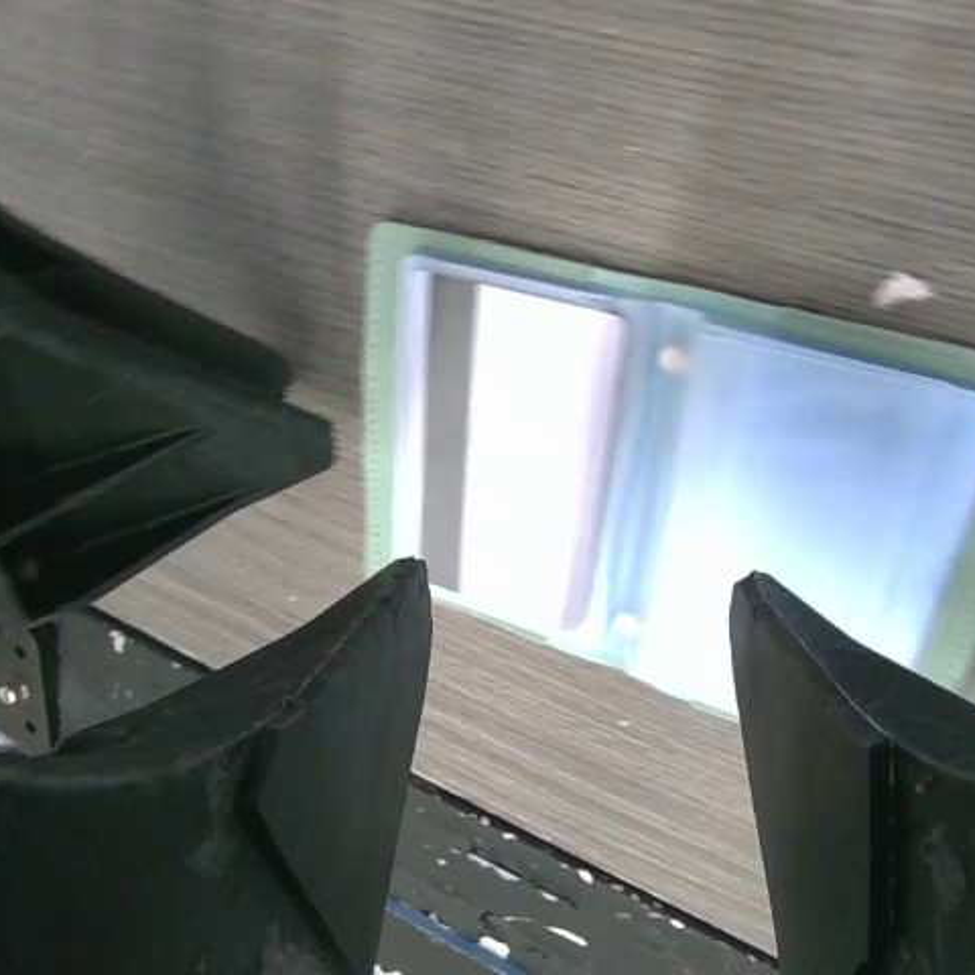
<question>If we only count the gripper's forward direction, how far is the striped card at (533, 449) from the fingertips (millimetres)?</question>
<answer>About 62 millimetres</answer>
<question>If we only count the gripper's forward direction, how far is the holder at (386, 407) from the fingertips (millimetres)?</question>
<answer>About 80 millimetres</answer>
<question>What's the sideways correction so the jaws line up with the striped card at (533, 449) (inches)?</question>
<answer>0.5 inches left</answer>
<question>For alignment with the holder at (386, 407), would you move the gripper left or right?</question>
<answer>Left</answer>
